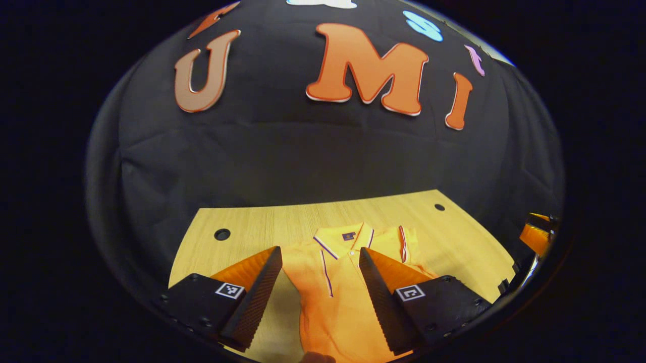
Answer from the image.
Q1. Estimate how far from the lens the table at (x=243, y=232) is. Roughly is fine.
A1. 44 cm

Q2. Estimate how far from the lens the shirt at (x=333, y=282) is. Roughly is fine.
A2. 32 cm

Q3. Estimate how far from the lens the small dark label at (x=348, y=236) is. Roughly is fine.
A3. 46 cm

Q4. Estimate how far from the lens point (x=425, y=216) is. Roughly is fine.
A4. 55 cm

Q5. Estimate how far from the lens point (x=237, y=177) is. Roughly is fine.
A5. 47 cm

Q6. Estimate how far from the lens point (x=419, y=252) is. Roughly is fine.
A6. 38 cm

